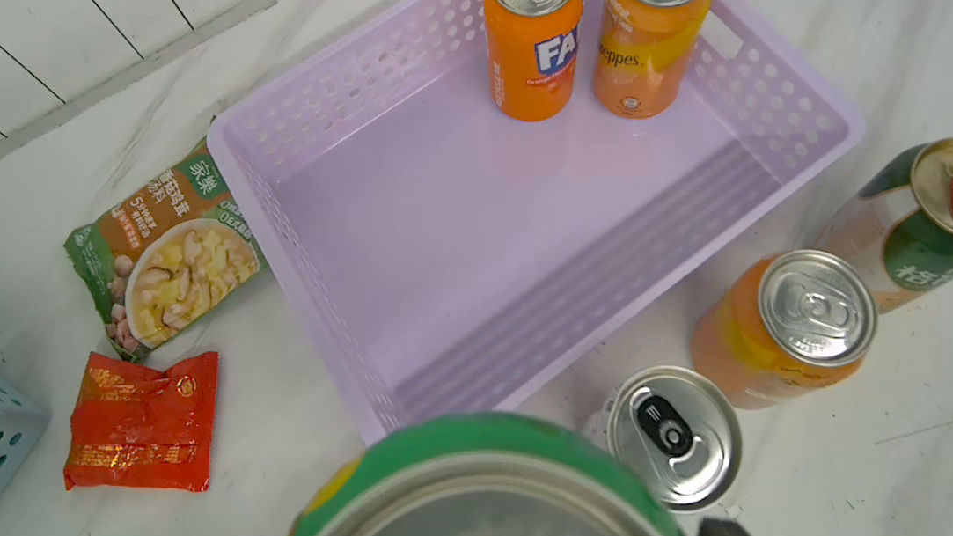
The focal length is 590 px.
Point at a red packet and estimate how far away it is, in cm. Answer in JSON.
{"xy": [142, 417], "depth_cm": 38.8}
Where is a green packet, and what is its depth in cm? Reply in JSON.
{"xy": [166, 253], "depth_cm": 43.2}
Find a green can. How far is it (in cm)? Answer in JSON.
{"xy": [941, 212], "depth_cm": 28.8}
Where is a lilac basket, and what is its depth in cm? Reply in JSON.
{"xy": [465, 238], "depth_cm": 42.2}
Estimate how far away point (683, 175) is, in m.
0.425
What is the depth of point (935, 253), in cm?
29.6
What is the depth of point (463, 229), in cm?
42.4
